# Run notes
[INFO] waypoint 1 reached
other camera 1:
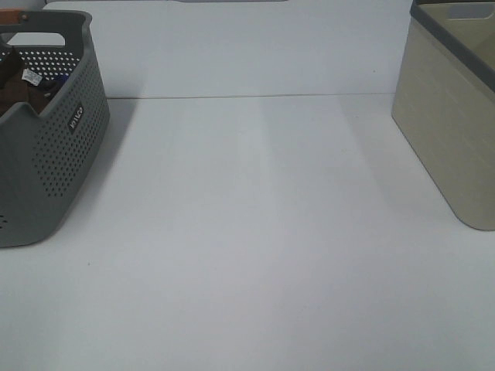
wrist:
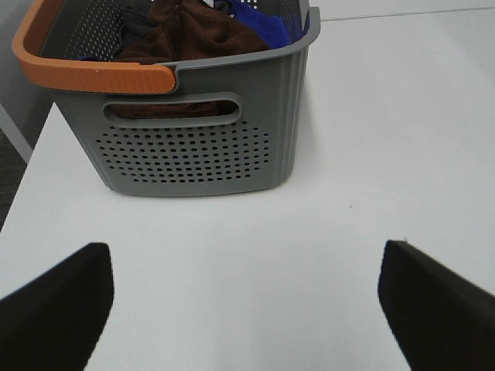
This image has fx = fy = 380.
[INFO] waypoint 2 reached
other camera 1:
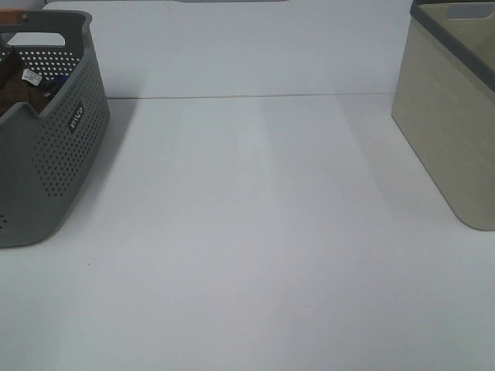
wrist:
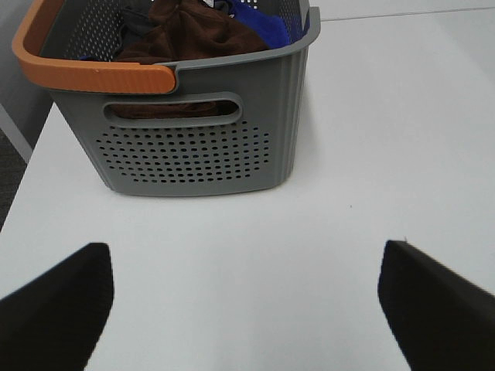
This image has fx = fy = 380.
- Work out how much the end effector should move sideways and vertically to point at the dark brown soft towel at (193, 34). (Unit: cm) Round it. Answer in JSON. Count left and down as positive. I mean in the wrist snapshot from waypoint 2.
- {"left_cm": 5, "down_cm": -6}
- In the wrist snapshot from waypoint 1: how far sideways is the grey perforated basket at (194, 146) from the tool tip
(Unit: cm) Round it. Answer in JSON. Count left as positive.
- {"left_cm": 5}
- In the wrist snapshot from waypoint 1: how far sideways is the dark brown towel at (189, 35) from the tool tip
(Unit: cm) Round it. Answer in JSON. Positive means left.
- {"left_cm": 6}
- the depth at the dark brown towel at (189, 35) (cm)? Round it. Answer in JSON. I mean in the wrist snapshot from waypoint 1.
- {"estimate_cm": 43}
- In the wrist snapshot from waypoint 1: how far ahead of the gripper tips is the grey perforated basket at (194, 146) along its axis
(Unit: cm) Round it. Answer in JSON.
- {"estimate_cm": 25}
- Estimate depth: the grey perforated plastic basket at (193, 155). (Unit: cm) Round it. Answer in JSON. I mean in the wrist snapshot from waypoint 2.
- {"estimate_cm": 38}
